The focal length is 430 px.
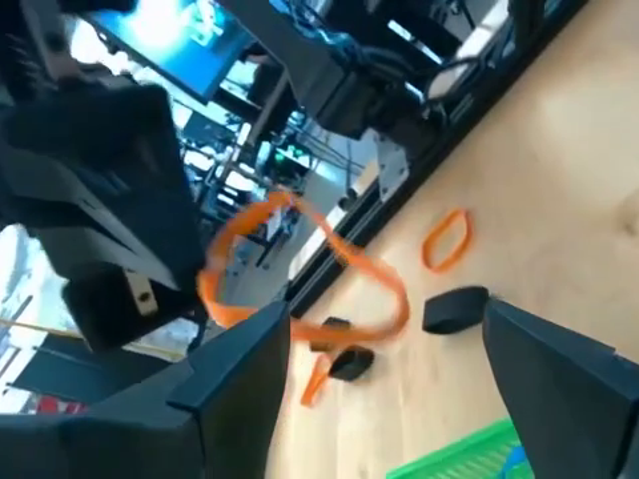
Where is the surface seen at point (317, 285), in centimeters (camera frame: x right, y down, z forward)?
(-0.1, 6.3, 59.3)

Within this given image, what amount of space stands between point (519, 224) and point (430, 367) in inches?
4.96

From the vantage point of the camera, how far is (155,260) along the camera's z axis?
0.134m

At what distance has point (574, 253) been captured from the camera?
0.803 feet

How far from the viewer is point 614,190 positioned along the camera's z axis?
238 millimetres

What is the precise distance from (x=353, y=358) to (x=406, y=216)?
16.6cm

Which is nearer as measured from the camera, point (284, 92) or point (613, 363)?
point (613, 363)

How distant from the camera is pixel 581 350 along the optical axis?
70 mm

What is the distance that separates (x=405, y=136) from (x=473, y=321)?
226 mm

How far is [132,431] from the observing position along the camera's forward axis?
38 mm

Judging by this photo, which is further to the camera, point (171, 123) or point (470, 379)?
point (470, 379)

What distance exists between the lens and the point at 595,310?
0.217m

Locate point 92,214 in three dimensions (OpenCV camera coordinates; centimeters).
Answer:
(-7.5, -0.8, 15.1)

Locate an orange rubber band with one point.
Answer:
(308,272)

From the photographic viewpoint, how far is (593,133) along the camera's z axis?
0.888 ft

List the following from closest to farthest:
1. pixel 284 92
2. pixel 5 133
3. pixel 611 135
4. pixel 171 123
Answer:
pixel 5 133 < pixel 171 123 < pixel 611 135 < pixel 284 92

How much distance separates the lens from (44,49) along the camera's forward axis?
0.494 feet
